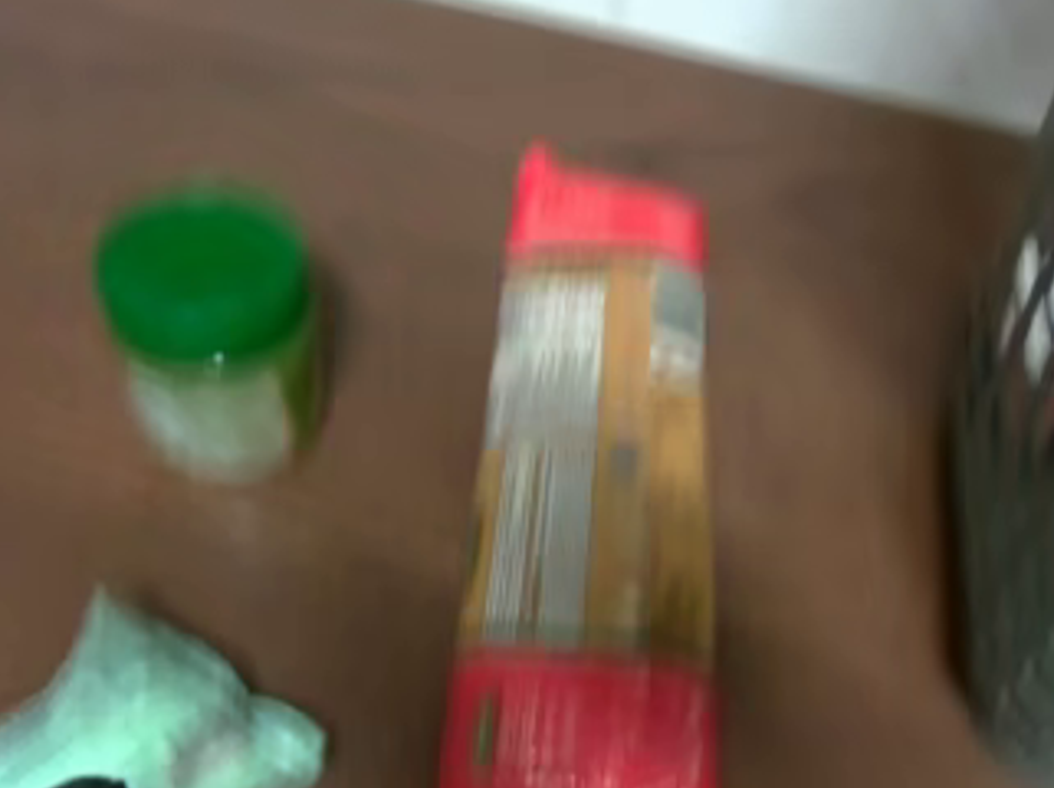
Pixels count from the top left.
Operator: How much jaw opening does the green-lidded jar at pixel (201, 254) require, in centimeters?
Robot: approx. 6.0cm
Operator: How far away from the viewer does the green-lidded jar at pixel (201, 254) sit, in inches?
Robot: approx. 13.7in
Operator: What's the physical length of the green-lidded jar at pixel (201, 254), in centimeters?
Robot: approx. 10.3cm
